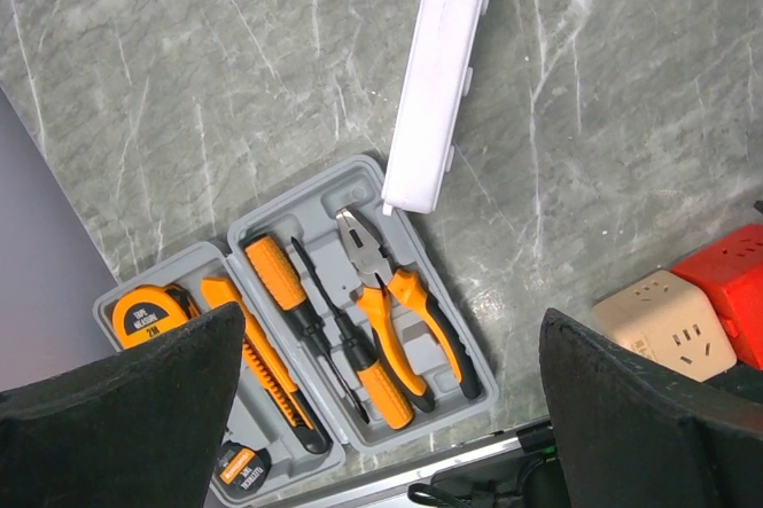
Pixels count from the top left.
Prompt: Based on this wrist cam shot, is the white power strip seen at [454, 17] left of where the TCP is now? Reply YES or NO.
Response: NO

Prompt: In this wrist-cam shot, is the beige cube socket on the left or the right side of the fingers?
Response: right

Prompt: In which direction and by how much should the end effector translate sideways to align with the red plug? Use cm.
Response: right by 19.6

Prompt: Robot, how far forward along the gripper's pointing direction is the white power strip from your fingertips? Use cm. Number only.
Response: 16.2

